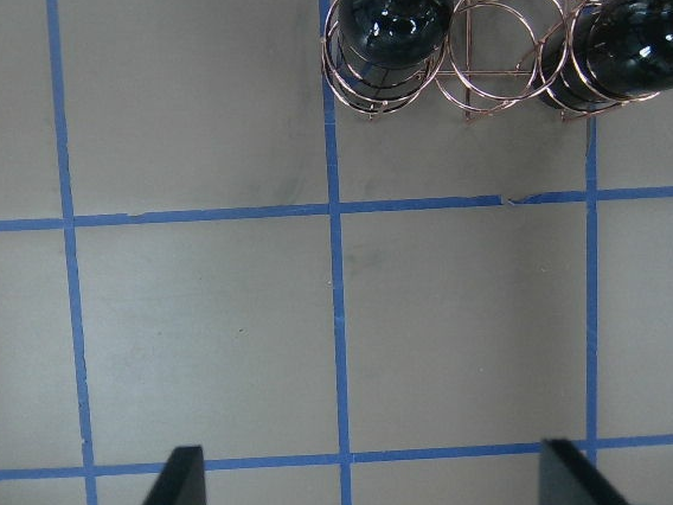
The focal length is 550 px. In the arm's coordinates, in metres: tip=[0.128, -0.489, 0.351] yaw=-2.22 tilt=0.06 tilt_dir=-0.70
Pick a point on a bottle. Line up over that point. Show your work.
Bottle: at (639, 44)
Where the gripper would land: (340, 300)
Offset right in the picture ≈ 0.181 m
Offset up in the picture ≈ 0.178 m
Picture right, in the arm's axes = (cos(yaw), sin(yaw)) = (cos(-2.22), sin(-2.22)) = (-0.605, -0.797)
Picture up, in the arm's axes = (-sin(yaw), cos(yaw)) = (0.797, -0.605)
Move = offset right * picture right + offset up * picture up = 0.181 * (-0.605, -0.797) + 0.178 * (0.797, -0.605) = (0.032, -0.252) m
Goal = tip + move = (0.128, -0.489) + (0.032, -0.252) = (0.160, -0.741) m
Distance to move = sqrt(0.032^2 + (-0.252)^2) = 0.254 m
Lined up already (within 0.02 m)? 0.254 >= 0.02, so no
